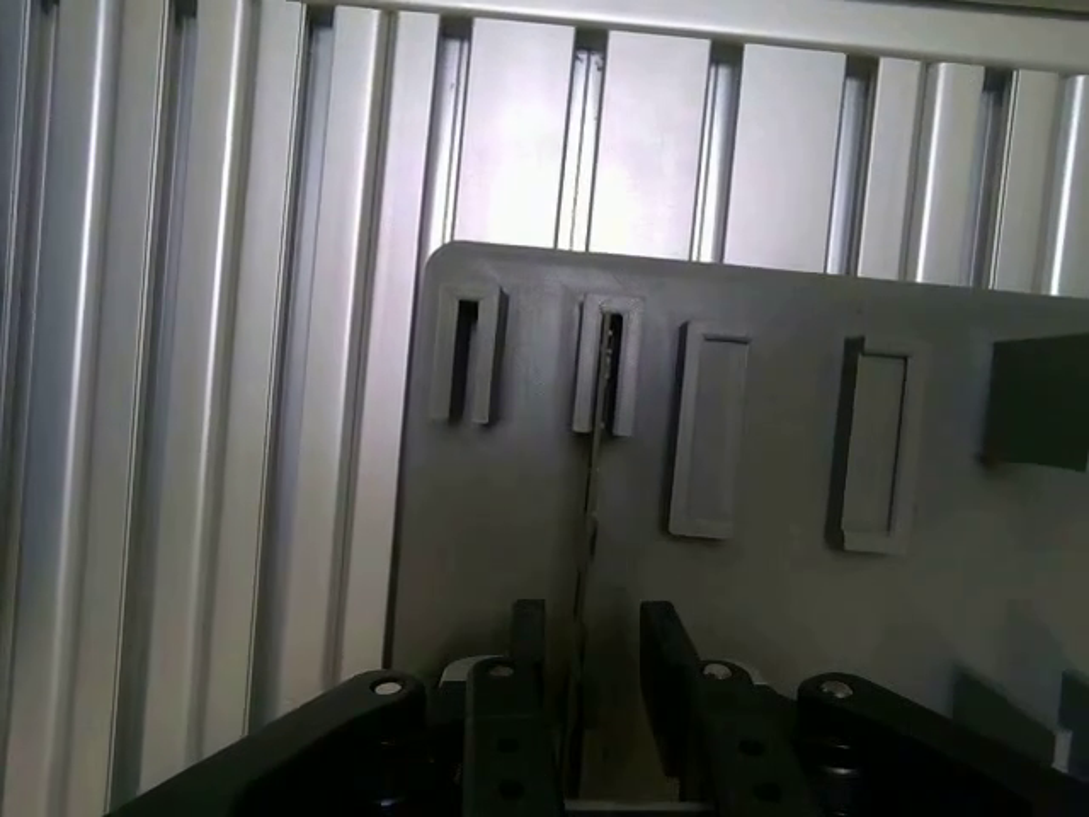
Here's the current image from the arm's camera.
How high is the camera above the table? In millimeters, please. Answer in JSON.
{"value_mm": 197}
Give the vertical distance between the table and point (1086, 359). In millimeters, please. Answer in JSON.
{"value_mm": 43}
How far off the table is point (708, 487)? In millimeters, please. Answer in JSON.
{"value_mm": 15}
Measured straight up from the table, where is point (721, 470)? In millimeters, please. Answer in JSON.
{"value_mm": 16}
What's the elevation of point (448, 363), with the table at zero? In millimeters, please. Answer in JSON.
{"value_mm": 29}
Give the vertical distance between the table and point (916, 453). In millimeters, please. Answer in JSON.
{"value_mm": 18}
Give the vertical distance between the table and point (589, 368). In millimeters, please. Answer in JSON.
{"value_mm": 28}
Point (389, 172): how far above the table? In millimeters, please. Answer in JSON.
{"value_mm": 0}
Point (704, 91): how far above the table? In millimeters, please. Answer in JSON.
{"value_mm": 0}
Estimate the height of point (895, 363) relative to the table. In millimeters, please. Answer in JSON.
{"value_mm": 16}
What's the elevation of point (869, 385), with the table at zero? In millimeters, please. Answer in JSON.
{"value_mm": 15}
